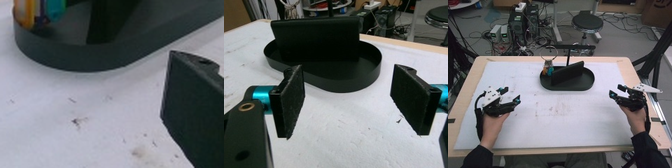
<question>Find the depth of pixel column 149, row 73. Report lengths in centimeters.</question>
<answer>31</answer>
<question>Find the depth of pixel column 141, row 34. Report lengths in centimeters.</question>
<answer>31</answer>
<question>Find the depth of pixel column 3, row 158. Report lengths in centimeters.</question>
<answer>22</answer>
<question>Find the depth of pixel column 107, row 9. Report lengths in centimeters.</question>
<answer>31</answer>
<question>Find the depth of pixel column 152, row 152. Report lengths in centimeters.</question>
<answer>24</answer>
